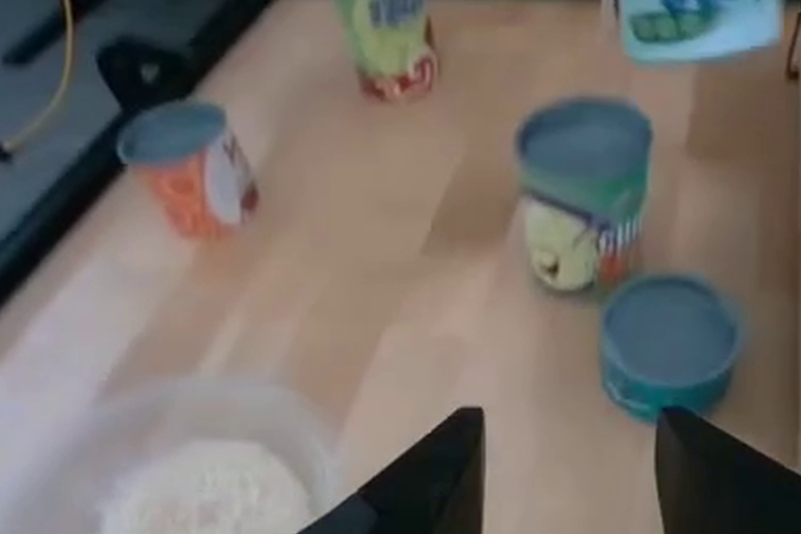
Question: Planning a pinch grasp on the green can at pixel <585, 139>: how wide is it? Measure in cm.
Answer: 5.7 centimeters

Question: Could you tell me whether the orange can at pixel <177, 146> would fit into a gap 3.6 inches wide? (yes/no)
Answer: yes

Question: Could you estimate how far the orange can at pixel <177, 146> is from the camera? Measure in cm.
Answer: 40.5 centimeters

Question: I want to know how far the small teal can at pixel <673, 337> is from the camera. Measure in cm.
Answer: 31.0 centimeters

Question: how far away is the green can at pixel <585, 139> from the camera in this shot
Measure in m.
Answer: 0.322 meters

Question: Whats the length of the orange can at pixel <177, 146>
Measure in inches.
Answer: 3.3 inches

